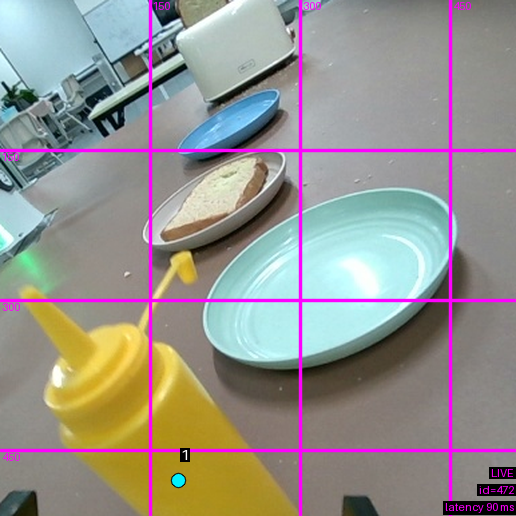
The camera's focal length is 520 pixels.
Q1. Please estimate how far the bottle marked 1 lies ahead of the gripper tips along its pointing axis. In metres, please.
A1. 0.007m

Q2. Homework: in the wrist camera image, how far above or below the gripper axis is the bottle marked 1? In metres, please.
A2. Up by 0.005m

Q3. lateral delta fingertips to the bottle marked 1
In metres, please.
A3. Left by 0.006m

